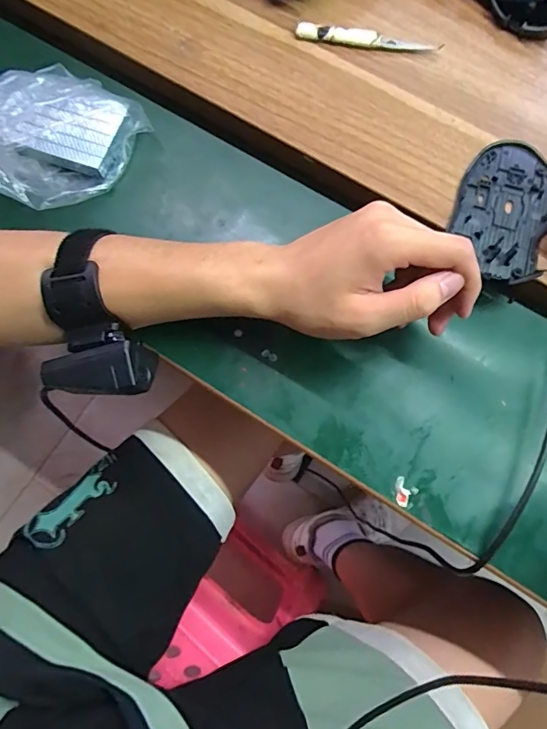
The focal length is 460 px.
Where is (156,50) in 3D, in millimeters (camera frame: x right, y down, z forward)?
(-90, -248, 357)

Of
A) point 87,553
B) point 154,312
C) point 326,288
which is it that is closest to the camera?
point 326,288

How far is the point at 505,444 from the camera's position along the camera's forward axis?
313 mm

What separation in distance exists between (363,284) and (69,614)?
40.0cm

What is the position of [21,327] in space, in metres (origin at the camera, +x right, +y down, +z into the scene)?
(-0.158, -0.025, 0.312)

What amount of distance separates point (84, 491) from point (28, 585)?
83mm

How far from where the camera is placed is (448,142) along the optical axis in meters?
0.332

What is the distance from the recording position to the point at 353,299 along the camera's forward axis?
0.254 m

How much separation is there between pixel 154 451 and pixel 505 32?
0.483 metres

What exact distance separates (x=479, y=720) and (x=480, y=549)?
0.218 meters

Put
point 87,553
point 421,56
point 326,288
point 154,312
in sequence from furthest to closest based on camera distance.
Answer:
1. point 87,553
2. point 421,56
3. point 154,312
4. point 326,288

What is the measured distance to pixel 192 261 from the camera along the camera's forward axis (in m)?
0.287

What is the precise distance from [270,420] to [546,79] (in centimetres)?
35.1

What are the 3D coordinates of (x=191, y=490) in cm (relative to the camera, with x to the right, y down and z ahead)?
(-7.2, 11.5, 44.7)

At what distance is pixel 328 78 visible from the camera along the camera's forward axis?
0.350m

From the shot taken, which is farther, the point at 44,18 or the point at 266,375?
the point at 44,18

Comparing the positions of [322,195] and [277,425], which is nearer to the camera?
[277,425]

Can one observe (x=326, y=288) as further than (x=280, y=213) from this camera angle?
No

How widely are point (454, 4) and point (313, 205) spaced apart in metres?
0.221

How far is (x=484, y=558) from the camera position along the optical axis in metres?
0.294

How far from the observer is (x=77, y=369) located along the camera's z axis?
12.33 inches

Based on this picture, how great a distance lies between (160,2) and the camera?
368mm

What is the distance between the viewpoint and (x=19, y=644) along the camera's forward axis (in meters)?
0.413
